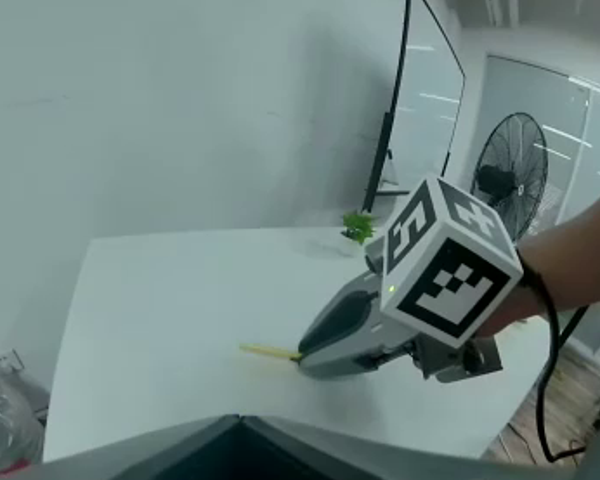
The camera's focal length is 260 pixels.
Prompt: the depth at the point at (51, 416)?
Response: Approx. 123mm

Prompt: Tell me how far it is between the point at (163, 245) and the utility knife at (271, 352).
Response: Approx. 334mm

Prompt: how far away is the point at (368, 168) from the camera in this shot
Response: Approx. 1696mm

